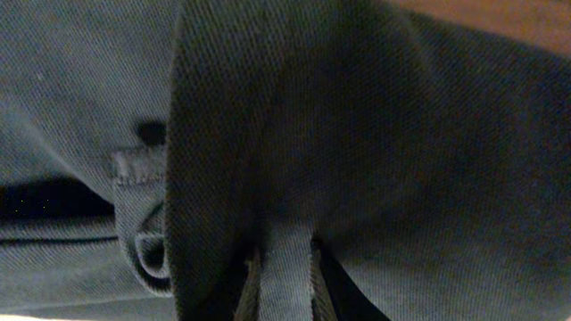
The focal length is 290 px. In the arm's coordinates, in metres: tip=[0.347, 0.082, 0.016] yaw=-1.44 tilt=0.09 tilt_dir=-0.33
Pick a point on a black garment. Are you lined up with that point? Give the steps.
Black garment: at (358, 169)
Going straight down, the gripper lands at: (281, 247)
Gap right in the image ≈ 0.025 m
Gap up in the image ≈ 0.030 m
Image right, in the arm's axes = (cos(yaw), sin(yaw)) = (cos(-1.44), sin(-1.44)) = (0.130, -0.991)
Image up, in the arm's axes = (-sin(yaw), cos(yaw)) = (0.991, 0.130)
Move = gap right × image right + gap up × image up = 0.025 × (0.130, -0.991) + 0.030 × (0.991, 0.130) = (0.033, -0.021) m
Target = tip + move = (0.347, 0.082) + (0.033, -0.021) = (0.380, 0.061) m
Distance to move = √(0.033² + (-0.021)²) = 0.039 m
Lined up (within 0.02 m)? 0.039 ≥ 0.02, so no
